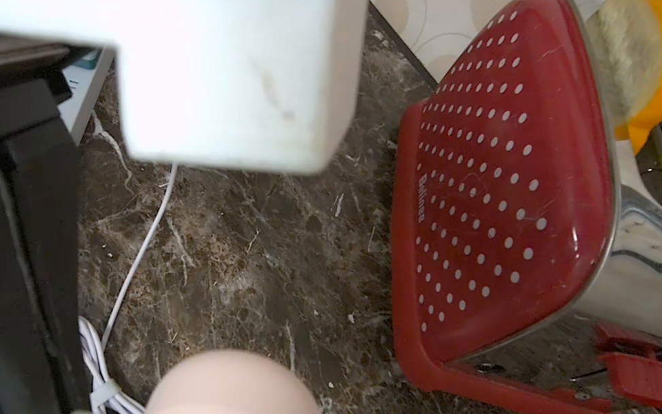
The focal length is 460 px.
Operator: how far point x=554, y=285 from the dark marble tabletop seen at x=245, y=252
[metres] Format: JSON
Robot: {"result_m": 0.223}
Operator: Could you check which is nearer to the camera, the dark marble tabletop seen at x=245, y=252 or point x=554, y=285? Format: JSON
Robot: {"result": "point x=554, y=285"}
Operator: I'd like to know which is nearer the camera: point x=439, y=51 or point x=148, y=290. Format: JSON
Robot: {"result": "point x=148, y=290"}
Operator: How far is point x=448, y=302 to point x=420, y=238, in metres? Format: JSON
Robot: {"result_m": 0.068}
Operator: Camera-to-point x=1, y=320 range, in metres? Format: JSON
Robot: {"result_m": 0.082}
